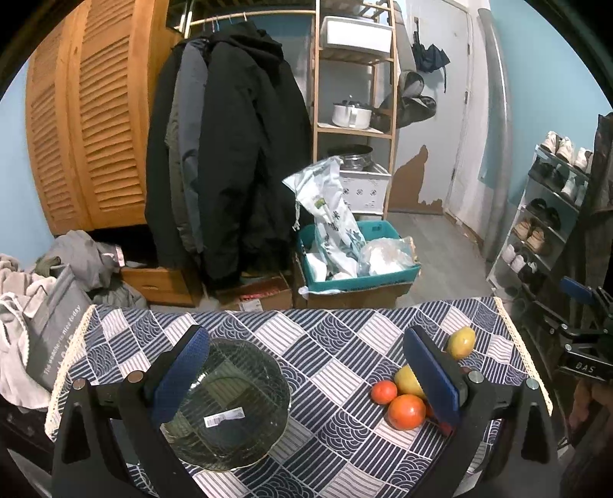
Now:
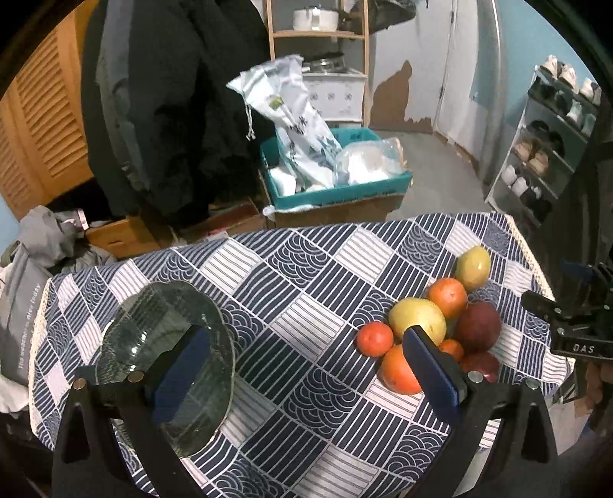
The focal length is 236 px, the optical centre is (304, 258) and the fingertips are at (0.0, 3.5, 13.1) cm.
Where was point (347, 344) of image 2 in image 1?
[364, 396]
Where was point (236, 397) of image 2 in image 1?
[284, 428]
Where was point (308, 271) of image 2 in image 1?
[338, 343]
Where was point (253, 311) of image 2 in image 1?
[298, 368]
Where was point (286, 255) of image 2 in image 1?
[322, 330]
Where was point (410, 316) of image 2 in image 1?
[409, 376]
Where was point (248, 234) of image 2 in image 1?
[293, 311]
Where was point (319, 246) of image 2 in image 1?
[347, 325]
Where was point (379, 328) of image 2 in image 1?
[387, 383]
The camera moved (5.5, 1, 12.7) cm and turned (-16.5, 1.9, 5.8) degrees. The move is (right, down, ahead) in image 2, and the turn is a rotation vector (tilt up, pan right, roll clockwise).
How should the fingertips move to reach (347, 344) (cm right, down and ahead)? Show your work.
In image 1: (364, 396)
Lens distortion: too large to triangulate
Depth ≈ 28.7 cm
Right of the camera ≈ 5.5 cm
Down from the camera ≈ 11.2 cm
From the fingertips = (right, down, depth) - fingertips = (5.5, 11.2, 28.7) - (0.0, 3.5, 13.1) = (5.5, 7.7, 15.6) cm
Is that point where the fingertips would close? no
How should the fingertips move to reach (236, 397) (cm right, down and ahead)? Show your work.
In image 1: (284, 428)
Lens distortion: too large to triangulate
Depth ≈ 23.0 cm
Right of the camera ≈ -8.0 cm
Down from the camera ≈ 16.2 cm
From the fingertips = (right, down, depth) - fingertips = (-8.0, 16.2, 23.0) - (0.0, 3.5, 13.1) = (-8.0, 12.7, 9.9) cm
Is that point where the fingertips would close? no
